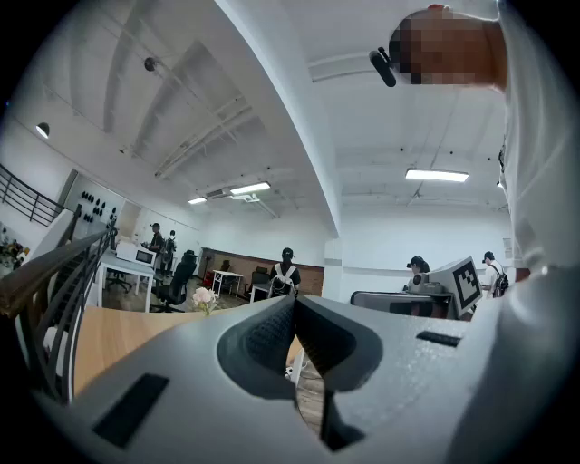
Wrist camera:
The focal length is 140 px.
the spot at (x=313, y=274) to the flowers at (x=204, y=296) straight line: 3.08 m
nearer of the flowers at (x=204, y=296) and the spot at (x=240, y=266): the flowers at (x=204, y=296)
nearest to cam (the spot at (x=260, y=165)|the spot at (x=314, y=219)): the spot at (x=260, y=165)
the spot at (x=323, y=260) camera range: 3.39 m
line length the spot at (x=218, y=293) to the spot at (x=300, y=225): 3.04 m
additional distance the spot at (x=300, y=225) beyond the spot at (x=313, y=274): 0.53 m
the spot at (x=218, y=293) depth from viewpoint: 3.39 m
